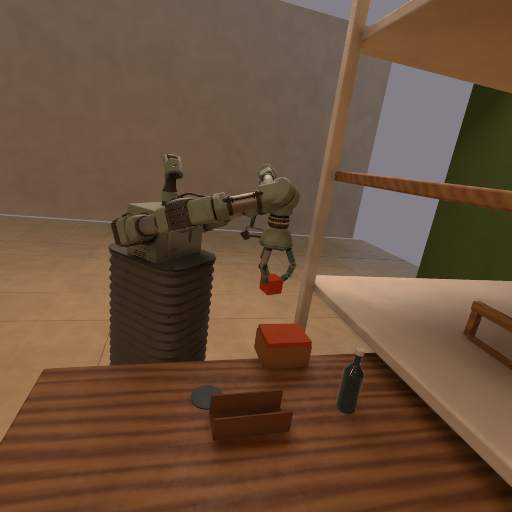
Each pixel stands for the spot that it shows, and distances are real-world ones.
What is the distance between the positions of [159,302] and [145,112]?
17.927 feet

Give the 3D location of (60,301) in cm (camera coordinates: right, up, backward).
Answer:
(-182.0, -42.4, -287.7)

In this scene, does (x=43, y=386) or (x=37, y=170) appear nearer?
(x=43, y=386)

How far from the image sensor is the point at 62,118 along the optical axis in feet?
17.48

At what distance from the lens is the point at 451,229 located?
13.080ft

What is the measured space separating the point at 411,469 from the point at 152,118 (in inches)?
243.96

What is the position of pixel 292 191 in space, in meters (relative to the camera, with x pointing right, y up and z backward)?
(0.095, 0.169, -0.808)

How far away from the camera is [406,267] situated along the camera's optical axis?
5.61 metres

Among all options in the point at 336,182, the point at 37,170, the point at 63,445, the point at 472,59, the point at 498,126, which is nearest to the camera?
the point at 63,445

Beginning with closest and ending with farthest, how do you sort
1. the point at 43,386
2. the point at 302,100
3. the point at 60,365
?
the point at 43,386, the point at 60,365, the point at 302,100

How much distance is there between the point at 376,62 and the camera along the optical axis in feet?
20.89

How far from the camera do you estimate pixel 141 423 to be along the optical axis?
2.787 ft

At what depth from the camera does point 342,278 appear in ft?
6.00

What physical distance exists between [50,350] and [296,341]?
196.6 cm

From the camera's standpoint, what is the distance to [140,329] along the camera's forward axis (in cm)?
129.4

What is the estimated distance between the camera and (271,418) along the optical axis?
0.85 metres

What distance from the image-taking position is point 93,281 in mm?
3375

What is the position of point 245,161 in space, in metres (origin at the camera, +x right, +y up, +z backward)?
(-0.215, 1.935, -6.327)

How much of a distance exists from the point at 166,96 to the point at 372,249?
5082mm

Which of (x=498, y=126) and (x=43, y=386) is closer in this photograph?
(x=43, y=386)

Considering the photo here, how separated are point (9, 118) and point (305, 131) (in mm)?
5308

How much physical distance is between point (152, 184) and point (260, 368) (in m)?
5.58

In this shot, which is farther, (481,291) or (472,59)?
(481,291)
